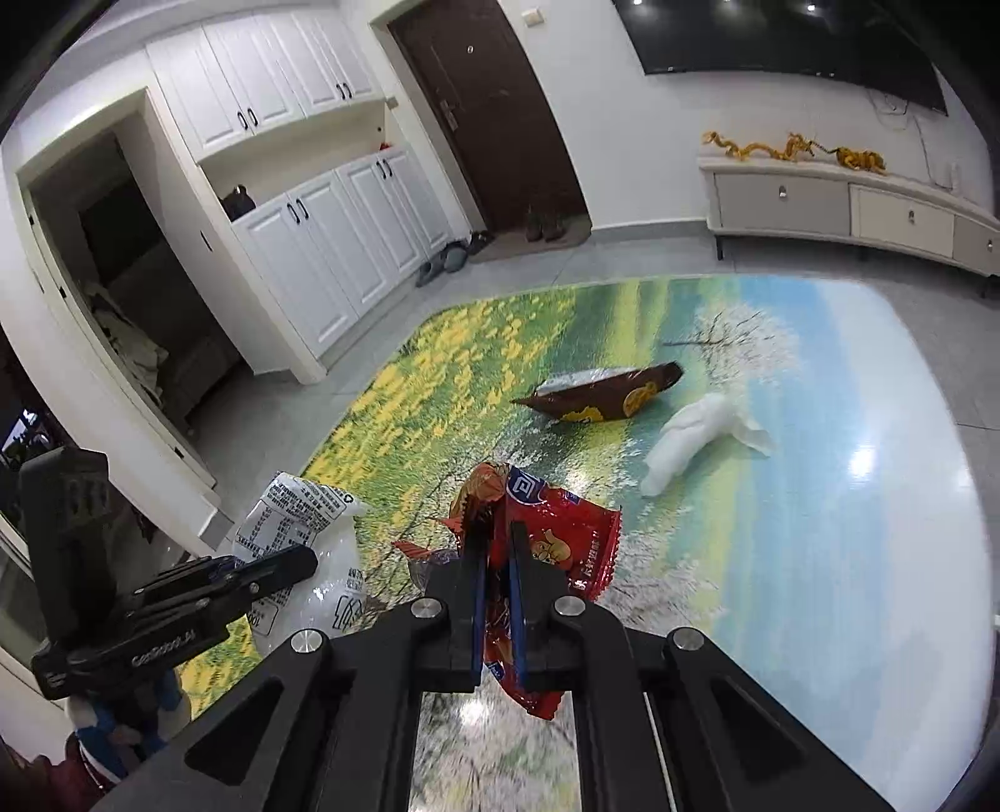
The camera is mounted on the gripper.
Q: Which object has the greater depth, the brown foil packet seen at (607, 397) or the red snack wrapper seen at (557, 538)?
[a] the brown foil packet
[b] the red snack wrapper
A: a
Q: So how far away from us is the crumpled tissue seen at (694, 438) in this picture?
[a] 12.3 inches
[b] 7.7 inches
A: b
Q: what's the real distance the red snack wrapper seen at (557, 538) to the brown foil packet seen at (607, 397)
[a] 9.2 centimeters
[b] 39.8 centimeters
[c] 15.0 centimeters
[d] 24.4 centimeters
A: c
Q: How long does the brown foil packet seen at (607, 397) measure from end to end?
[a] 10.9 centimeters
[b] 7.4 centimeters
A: a
